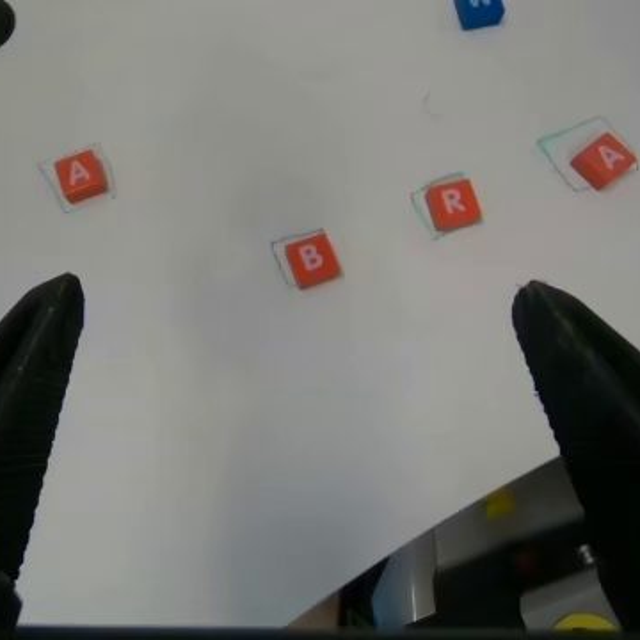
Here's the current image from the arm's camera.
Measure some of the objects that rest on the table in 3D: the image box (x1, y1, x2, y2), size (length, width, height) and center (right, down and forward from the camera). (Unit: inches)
- red letter cube: [425, 180, 482, 231]; [1.3, 1.3, 0.6]; [3.7, -3.1, 16.6] in
- red letter cube: [571, 133, 636, 190]; [1.3, 1.2, 0.6]; [8.0, -4.4, 17.3] in
- red letter cube: [55, 151, 108, 204]; [1.3, 1.3, 0.6]; [-6.9, -4.1, 16.0] in

